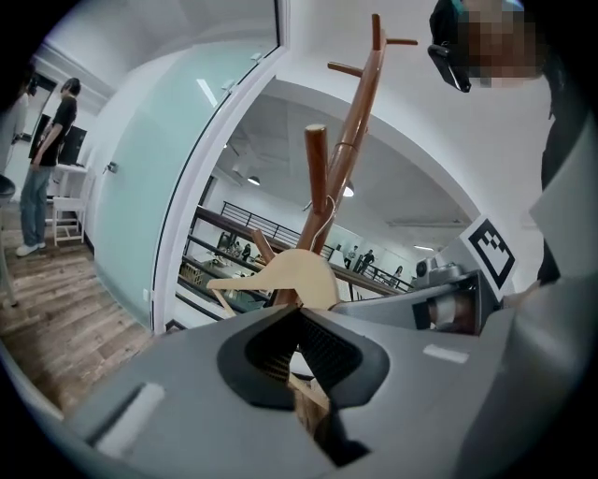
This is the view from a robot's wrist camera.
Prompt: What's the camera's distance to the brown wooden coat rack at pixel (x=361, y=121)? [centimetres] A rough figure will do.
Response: Maybe 16 cm.

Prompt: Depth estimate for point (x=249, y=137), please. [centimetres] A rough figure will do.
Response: Depth: 413 cm.

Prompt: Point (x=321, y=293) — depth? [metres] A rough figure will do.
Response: 0.14 m.

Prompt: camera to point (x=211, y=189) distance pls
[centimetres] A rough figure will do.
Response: Maybe 542 cm.

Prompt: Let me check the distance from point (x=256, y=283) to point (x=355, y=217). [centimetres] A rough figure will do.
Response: About 641 cm.

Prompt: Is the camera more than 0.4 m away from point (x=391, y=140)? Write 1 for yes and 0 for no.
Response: 1

